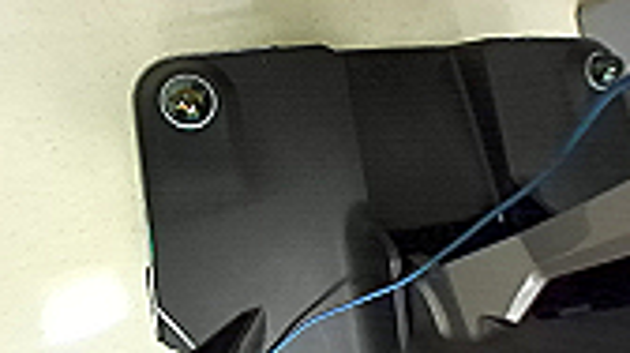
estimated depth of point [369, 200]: 36.4 centimeters
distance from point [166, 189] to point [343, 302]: 20.6 centimeters
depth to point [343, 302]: 33.8 centimeters
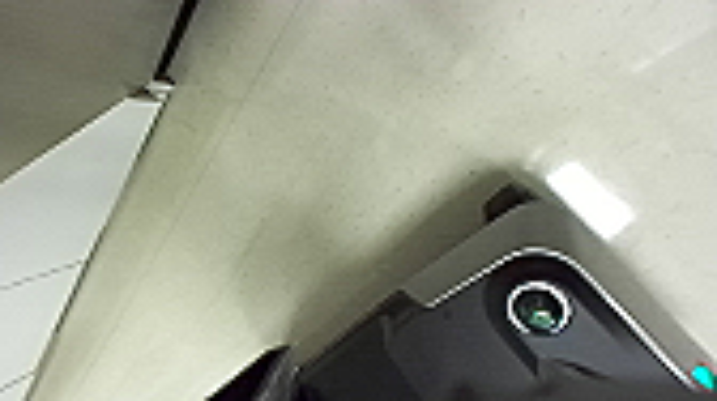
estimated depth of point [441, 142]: 65.7 centimeters
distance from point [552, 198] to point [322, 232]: 41.8 centimeters
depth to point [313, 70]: 71.9 centimeters
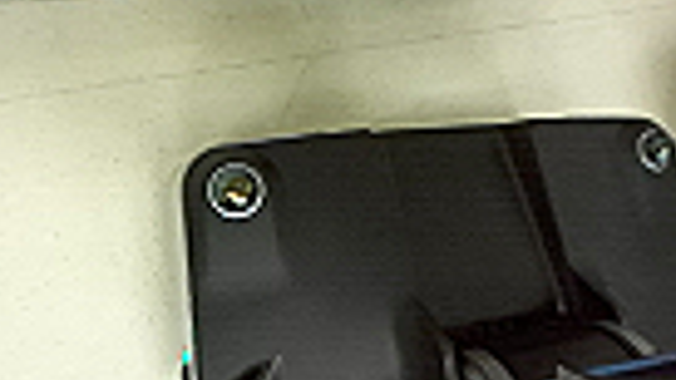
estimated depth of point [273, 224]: 44.6 centimeters
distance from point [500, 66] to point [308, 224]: 63.7 centimeters
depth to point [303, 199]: 45.9 centimeters
